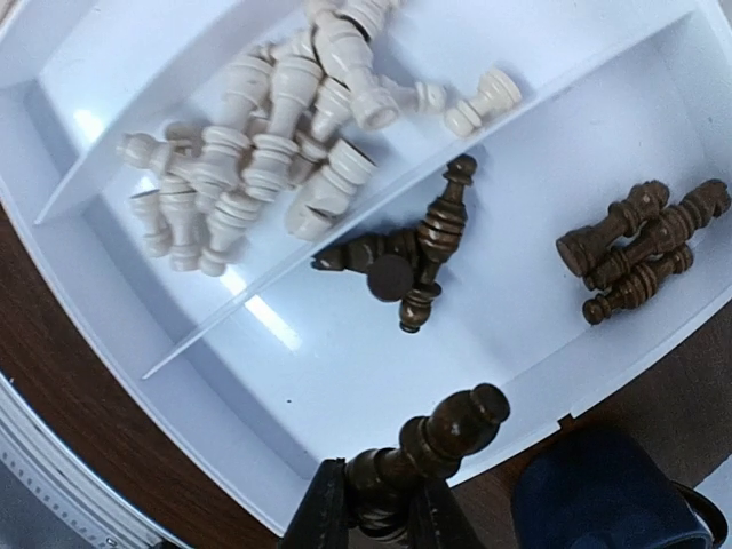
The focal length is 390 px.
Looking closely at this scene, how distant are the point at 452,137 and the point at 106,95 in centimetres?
15.0

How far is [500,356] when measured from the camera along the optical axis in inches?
6.27

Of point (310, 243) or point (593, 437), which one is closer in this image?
point (310, 243)

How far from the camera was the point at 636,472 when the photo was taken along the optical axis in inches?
5.35

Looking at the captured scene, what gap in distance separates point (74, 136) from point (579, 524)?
0.937ft

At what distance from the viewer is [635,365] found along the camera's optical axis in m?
0.119

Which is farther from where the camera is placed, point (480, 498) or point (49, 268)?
point (480, 498)

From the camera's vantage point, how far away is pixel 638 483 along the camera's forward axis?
0.423ft

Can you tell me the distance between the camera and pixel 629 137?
0.130 m

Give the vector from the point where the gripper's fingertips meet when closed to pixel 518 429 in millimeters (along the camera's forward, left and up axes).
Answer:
(42, -55, -7)

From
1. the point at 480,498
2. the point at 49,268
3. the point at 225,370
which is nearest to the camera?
the point at 49,268

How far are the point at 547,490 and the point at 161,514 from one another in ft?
0.827

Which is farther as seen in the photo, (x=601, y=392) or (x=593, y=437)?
(x=593, y=437)

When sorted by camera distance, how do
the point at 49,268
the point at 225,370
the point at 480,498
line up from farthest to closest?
1. the point at 480,498
2. the point at 225,370
3. the point at 49,268

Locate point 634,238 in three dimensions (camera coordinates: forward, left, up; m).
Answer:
(0.137, -0.110, 0.014)

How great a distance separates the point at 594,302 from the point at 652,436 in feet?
0.402

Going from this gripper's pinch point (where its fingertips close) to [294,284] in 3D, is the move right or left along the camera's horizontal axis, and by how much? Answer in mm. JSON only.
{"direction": "left", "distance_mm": 33}

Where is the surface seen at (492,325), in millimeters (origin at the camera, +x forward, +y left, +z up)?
(155, -50, -22)

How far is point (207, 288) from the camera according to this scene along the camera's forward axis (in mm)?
156

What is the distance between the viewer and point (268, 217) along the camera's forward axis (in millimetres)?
146

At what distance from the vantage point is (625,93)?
4.90 inches

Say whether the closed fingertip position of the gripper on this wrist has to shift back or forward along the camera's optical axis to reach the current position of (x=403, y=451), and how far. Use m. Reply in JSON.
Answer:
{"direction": "back", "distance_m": 0.017}

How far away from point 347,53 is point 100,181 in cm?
11.5

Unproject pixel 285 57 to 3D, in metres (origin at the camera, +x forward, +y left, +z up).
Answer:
(0.114, 0.029, 0.071)

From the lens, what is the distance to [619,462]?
0.476ft

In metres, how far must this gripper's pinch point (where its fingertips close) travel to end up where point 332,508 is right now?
0.025

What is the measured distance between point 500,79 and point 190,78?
4.37 inches
